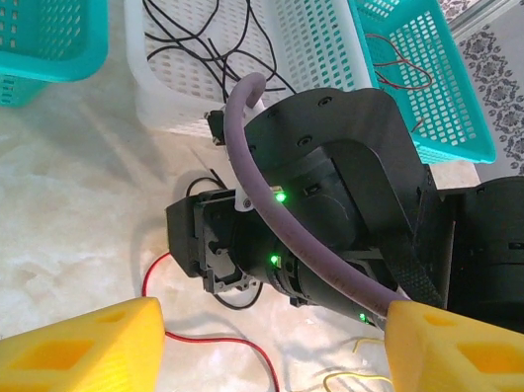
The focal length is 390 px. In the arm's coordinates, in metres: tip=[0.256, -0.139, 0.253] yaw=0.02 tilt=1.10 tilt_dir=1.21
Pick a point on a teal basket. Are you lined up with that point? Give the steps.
Teal basket: at (35, 33)
Spot straight below the gripper: (65, 368)
Offset right in the picture ≈ -0.093 m
Offset up in the picture ≈ 0.256 m
Picture right, in the arm's axes = (cos(yaw), sin(yaw)) = (cos(0.02), sin(0.02)) = (1.000, 0.020)
Picture up, in the arm's axes = (-sin(yaw), cos(yaw)) = (-0.020, 1.000)
Move = offset right * picture right + offset up * picture up = -0.093 * (1.000, 0.020) + 0.256 * (-0.020, 1.000) = (-0.098, 0.254) m
New position = tip + move = (0.256, -0.139) + (-0.098, 0.254) = (0.158, 0.115) m
Distance to move = sqrt((-0.098)^2 + 0.254^2) = 0.272 m
Lined up (within 0.02 m)? 0.272 >= 0.02, so no
